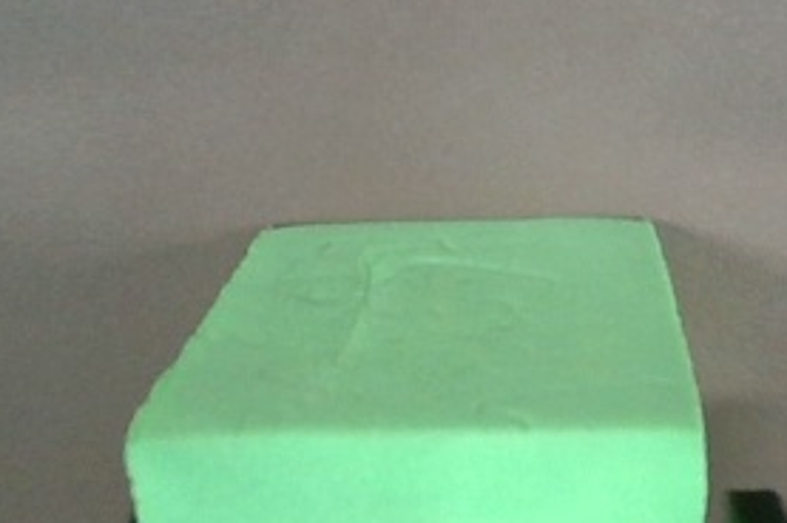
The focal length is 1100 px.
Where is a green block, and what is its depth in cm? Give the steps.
Pixel: (421, 467)
Edges: (137, 510), (703, 510)
Apparent size = 703 − 137 = 566 px
True size ≈ 5.9 cm
Distance from the camera = focal length × true size / apparent size = 1100 × 5.9 / 566 = 11.5 cm
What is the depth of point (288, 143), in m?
0.167
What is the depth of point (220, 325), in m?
0.139
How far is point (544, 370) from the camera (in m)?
0.125
